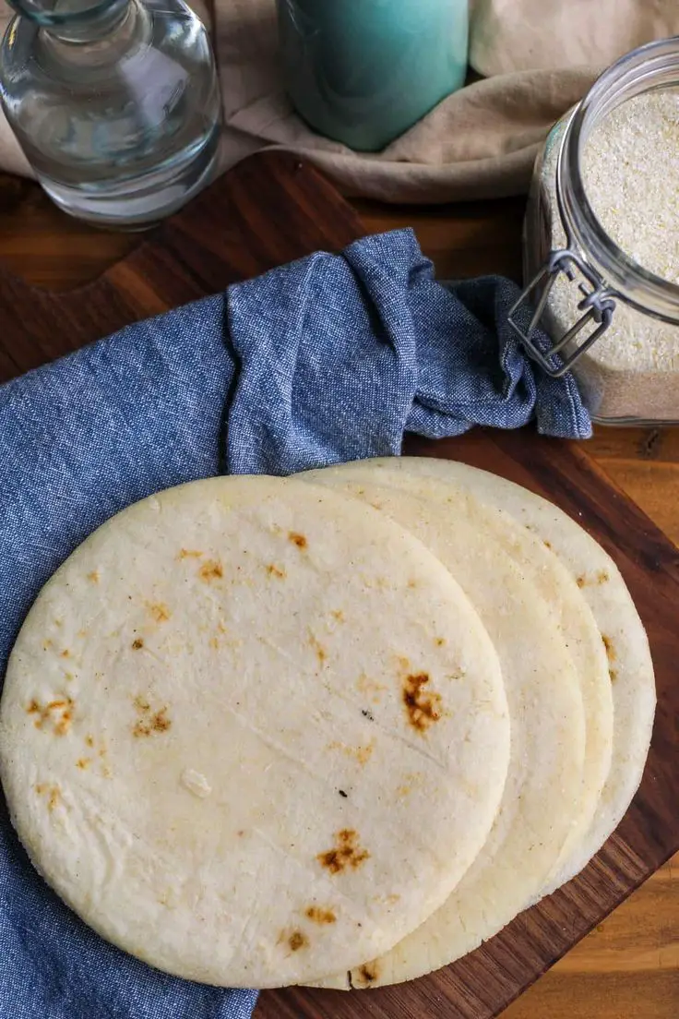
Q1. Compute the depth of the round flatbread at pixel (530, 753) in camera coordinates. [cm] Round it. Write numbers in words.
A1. fifty-three centimetres

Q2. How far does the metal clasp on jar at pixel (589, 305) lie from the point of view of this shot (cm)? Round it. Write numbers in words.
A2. fifty-two centimetres

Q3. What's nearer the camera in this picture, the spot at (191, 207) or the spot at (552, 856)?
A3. the spot at (552, 856)

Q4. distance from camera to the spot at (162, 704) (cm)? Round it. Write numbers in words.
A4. fifty-four centimetres

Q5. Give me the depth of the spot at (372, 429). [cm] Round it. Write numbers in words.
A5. fifty-nine centimetres

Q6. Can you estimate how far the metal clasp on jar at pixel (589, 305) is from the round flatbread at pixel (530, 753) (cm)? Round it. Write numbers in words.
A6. sixteen centimetres

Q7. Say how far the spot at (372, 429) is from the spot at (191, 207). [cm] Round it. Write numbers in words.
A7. thirteen centimetres

